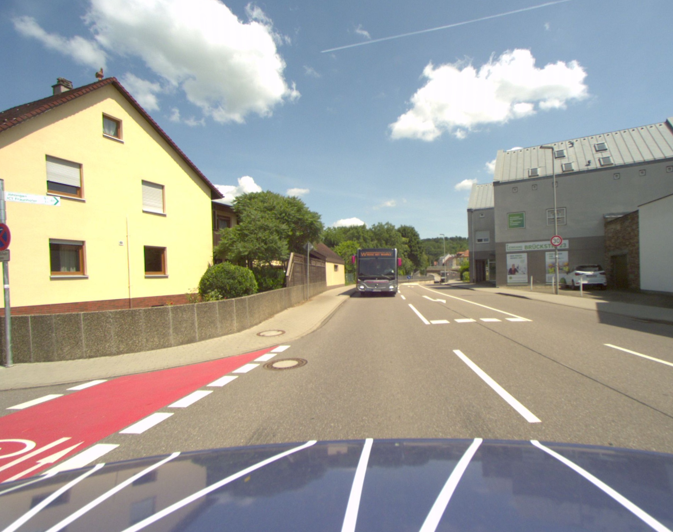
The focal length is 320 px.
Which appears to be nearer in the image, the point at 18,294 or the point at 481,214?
the point at 18,294

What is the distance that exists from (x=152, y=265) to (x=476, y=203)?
3283 cm

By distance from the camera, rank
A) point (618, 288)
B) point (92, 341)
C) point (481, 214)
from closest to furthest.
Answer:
point (92, 341)
point (618, 288)
point (481, 214)

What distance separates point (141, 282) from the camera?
45.8 feet

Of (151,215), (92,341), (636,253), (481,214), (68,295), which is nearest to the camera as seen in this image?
(92,341)

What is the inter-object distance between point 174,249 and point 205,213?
2579 mm

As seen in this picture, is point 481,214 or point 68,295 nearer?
point 68,295

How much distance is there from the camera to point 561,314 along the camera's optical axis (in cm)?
1052

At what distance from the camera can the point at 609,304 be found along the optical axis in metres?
12.3

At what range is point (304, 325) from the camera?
9954mm

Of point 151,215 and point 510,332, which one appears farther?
point 151,215

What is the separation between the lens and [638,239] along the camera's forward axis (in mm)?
16381

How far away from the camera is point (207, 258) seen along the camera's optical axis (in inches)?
666

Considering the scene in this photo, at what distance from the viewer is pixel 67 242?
38.9 feet

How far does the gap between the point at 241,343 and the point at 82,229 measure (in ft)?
26.7

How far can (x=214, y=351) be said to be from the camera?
778cm

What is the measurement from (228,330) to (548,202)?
80.3 feet

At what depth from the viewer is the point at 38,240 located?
11.2m

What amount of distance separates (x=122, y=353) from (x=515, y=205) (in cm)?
2604

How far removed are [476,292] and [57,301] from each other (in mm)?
22045

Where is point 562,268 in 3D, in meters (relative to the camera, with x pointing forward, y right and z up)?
(22.33, 16.97, -0.19)

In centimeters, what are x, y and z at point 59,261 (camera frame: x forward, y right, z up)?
(1443, -1111, 13)

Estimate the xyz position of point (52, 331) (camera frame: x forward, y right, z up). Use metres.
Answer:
(7.25, -5.76, -1.36)
